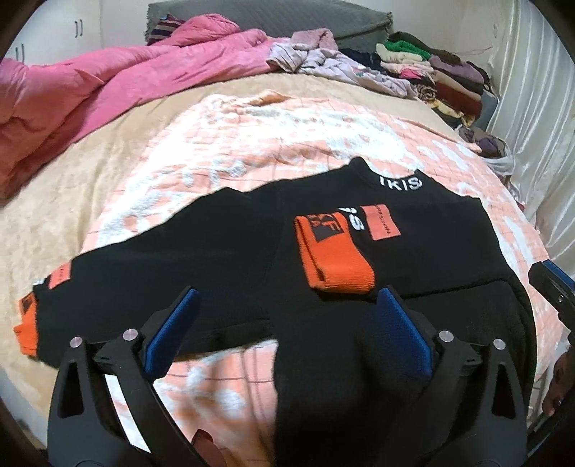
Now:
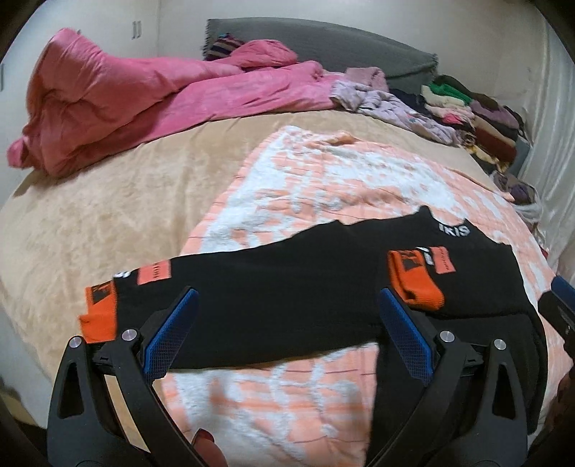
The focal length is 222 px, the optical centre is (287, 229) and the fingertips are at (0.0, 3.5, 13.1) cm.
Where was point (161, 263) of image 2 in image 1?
[65, 265]
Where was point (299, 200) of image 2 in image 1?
[192, 172]
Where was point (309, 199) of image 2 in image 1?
[204, 168]
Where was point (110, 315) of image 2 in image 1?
[32, 322]
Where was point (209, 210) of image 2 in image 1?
[109, 200]
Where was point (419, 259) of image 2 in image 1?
[340, 224]
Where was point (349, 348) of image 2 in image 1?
[231, 350]
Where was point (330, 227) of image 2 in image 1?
[217, 197]
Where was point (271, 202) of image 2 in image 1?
[162, 179]
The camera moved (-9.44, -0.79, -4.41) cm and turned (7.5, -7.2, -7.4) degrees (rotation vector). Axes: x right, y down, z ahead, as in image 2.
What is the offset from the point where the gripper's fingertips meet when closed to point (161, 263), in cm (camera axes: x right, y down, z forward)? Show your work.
Match in image 1: (65, 265)
Lens distortion: too large to triangulate
Depth ≈ 22.4 cm
Right of the camera ≈ -14.5 cm
Down from the camera ≈ 4.0 cm
Offset = (right, down, depth) - fingertips = (-14.5, 4.0, 22.4) - (0.0, 3.5, 13.1) = (-14.5, 0.5, 9.3) cm
Between the fingers? no
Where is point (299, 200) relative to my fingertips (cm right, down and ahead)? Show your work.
Match in image 1: (192, 172)
Lens distortion: too large to triangulate
Depth ≈ 31.8 cm
Right of the camera = (x - centre x) × depth / focal length = (299 - 287) × 31.8 / 222 = 1.7 cm
Down from the camera = (y - centre y) × depth / focal length = (200 - 229) × 31.8 / 222 = -4.2 cm
Offset = (right, down, depth) - fingertips = (1.7, -4.2, 31.8) - (0.0, 3.5, 13.1) = (1.7, -7.7, 18.7) cm
Between the fingers? no
